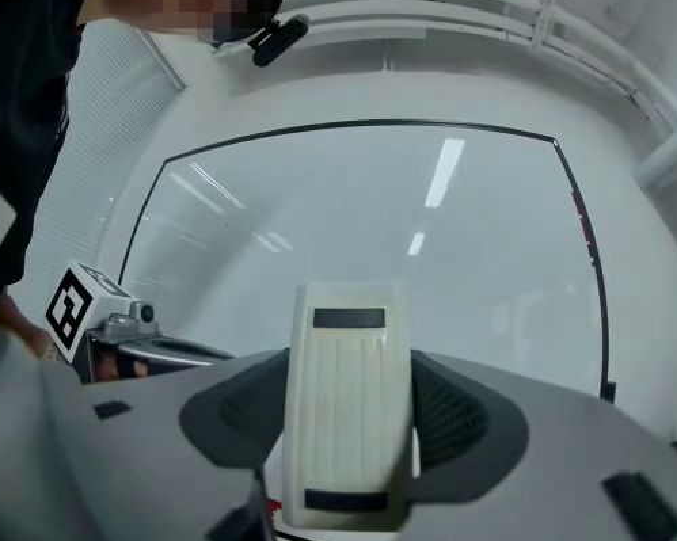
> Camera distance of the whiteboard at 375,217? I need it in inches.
14 inches
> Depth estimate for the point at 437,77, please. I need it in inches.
33 inches
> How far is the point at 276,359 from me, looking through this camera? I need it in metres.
0.09 metres
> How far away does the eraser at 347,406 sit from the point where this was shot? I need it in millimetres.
79 millimetres
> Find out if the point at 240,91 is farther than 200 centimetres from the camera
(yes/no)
no
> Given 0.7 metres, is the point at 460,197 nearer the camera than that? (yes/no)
yes
